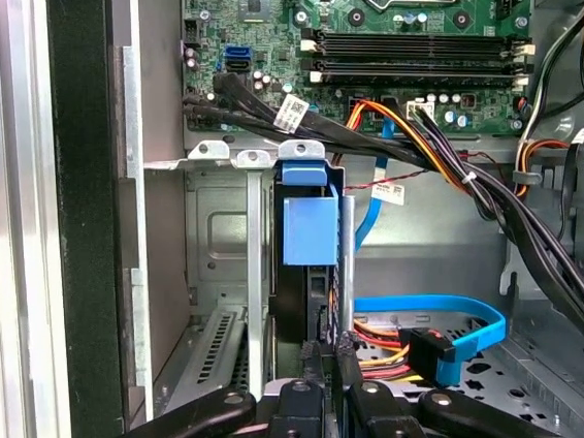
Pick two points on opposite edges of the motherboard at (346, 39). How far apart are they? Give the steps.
Real size ≈ 23.5 cm
Edges: (184, 39), (528, 39)
Size in the image = 528 - 184 = 344 px
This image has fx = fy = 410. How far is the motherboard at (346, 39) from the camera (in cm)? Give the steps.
Depth = focal length × real size / size in the image = 410 × 23.5 / 344 = 28.0 cm
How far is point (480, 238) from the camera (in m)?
0.32
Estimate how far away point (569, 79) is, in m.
0.30
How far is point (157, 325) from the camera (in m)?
0.22
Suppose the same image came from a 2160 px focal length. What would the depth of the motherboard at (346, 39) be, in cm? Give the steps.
Depth = focal length × real size / size in the image = 2160 × 23.5 / 344 = 147.6 cm
